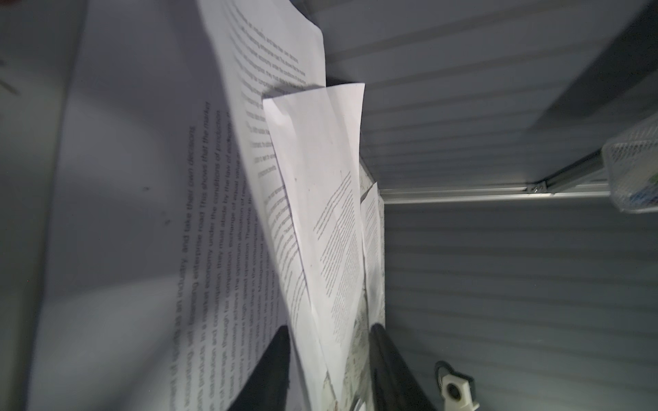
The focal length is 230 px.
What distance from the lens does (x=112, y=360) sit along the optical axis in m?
0.07

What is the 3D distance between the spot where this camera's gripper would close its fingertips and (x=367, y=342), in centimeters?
39.3

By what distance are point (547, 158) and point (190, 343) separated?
649mm

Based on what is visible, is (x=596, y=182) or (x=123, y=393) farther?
(x=596, y=182)

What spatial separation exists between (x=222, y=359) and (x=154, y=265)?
5.4cm

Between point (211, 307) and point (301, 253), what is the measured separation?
8.4 cm

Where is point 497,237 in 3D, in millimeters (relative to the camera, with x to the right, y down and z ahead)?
(499, 88, 687)

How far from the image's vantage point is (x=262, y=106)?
13.3 centimetres

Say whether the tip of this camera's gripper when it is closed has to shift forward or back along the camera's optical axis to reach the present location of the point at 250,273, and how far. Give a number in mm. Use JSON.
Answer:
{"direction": "forward", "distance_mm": 30}

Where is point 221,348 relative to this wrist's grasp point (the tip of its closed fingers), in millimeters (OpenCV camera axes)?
(-48, 10, 10)

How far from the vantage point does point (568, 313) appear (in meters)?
0.61

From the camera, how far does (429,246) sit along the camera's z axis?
0.74 m

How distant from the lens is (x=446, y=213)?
2.443 feet

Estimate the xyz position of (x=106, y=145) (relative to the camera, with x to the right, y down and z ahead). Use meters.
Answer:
(-0.064, -0.016, 0.066)

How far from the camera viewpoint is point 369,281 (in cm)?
45.1

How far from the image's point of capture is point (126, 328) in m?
0.07

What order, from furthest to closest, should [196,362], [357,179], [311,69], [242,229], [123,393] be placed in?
[357,179]
[311,69]
[242,229]
[196,362]
[123,393]

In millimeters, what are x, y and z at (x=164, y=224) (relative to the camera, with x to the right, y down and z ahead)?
(-58, 6, 81)

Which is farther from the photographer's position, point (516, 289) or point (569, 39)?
point (516, 289)

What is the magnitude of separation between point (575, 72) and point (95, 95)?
1.314ft

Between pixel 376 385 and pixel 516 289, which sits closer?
pixel 376 385

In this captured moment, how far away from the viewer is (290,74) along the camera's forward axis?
0.17 m

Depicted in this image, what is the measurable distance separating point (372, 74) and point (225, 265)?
0.834 ft

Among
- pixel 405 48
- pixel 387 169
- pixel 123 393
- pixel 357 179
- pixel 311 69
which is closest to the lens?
pixel 123 393

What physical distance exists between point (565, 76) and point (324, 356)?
38.6 centimetres

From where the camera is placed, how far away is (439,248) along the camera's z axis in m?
0.73

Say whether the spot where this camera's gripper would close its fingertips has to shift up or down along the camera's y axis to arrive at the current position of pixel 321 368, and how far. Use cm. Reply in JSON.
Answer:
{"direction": "down", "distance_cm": 9.1}
